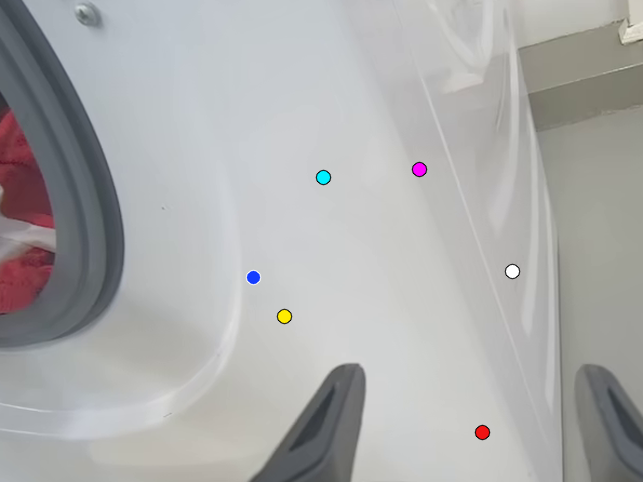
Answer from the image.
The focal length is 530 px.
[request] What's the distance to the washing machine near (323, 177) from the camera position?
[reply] 0.194 metres
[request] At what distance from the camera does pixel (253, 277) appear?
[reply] 0.239 metres
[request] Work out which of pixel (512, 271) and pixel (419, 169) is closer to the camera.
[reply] Pixel (419, 169)
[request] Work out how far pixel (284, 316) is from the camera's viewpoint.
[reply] 0.250 metres
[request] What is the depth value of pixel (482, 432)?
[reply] 0.268 metres
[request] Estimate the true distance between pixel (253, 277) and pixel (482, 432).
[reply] 0.145 metres
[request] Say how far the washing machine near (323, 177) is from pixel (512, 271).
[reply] 0.166 metres
